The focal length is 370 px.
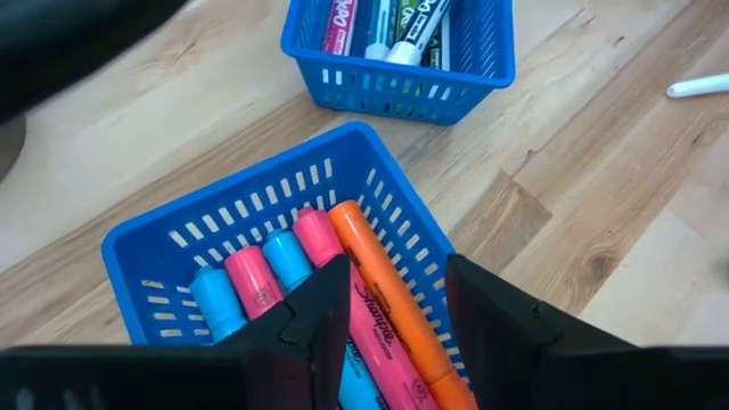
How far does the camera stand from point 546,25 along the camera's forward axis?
27.2 centimetres

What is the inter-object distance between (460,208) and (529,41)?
0.147 metres

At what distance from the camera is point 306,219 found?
0.176 m

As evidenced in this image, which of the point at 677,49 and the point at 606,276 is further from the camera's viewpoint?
the point at 677,49

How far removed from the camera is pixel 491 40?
19.9cm

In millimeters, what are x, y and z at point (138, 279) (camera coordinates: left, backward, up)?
(84, -135, -26)

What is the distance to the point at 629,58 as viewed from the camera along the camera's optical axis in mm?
267

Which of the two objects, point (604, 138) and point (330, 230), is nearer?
point (330, 230)

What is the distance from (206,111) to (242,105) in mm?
21

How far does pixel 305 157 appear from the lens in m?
0.155

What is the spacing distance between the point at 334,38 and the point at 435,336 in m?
0.179

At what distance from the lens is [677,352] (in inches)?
1.44

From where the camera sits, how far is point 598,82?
25.6 centimetres

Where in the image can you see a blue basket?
[149,246]

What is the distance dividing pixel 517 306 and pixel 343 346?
43 mm

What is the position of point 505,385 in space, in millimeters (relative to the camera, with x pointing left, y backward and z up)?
(-27, -71, -34)

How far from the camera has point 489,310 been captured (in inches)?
3.03
